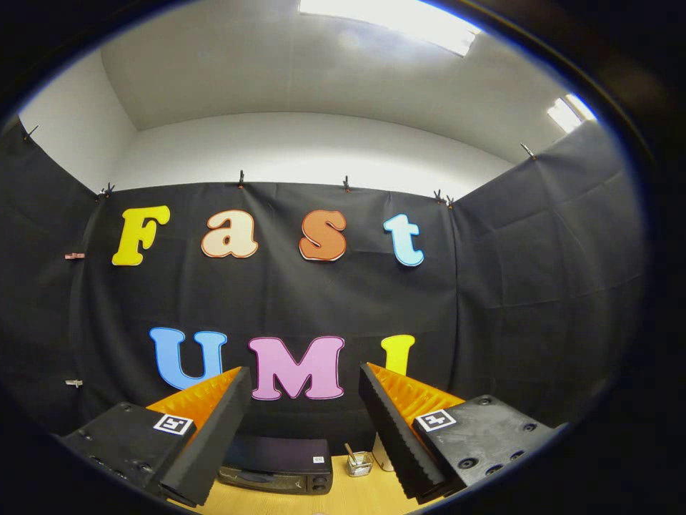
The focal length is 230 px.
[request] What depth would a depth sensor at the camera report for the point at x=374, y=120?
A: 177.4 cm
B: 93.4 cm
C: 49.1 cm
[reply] A: 177.4 cm
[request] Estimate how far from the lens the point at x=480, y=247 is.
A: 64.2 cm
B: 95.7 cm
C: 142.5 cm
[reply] B: 95.7 cm
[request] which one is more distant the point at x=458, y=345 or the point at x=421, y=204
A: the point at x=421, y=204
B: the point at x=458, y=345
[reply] A: the point at x=421, y=204
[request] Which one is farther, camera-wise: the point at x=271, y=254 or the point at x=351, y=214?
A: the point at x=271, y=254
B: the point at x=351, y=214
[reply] B: the point at x=351, y=214
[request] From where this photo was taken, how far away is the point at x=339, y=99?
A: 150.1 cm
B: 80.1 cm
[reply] A: 150.1 cm
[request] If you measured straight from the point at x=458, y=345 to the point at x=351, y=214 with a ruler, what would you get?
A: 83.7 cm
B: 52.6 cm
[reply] A: 83.7 cm
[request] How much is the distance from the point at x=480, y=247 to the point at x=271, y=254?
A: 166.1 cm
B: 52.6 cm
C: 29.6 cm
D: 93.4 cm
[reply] D: 93.4 cm
